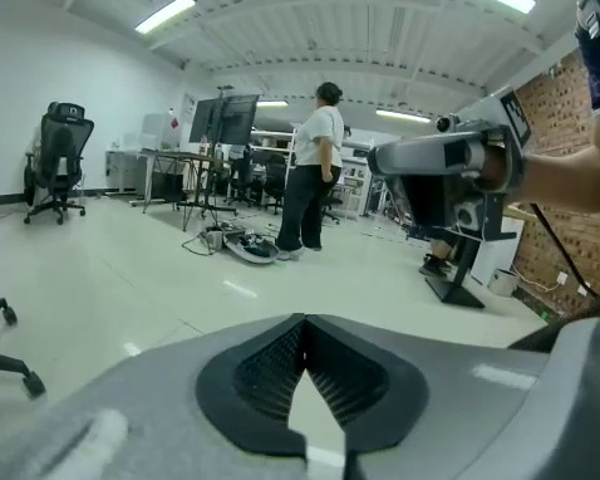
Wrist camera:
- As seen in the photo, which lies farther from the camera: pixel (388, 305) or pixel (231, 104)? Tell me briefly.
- Pixel (231, 104), by depth.
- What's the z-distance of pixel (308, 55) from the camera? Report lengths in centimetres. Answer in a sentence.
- Pixel (308, 55) sits about 233.5 centimetres away.
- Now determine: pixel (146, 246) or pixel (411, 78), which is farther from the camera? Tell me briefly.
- Pixel (411, 78).
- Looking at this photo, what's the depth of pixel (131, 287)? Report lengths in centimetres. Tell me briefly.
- Somewhere near 73.8 centimetres.
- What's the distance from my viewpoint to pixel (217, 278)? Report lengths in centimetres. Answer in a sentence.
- It's 103.8 centimetres away.
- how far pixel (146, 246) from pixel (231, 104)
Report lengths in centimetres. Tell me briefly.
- About 203.6 centimetres, straight-line.
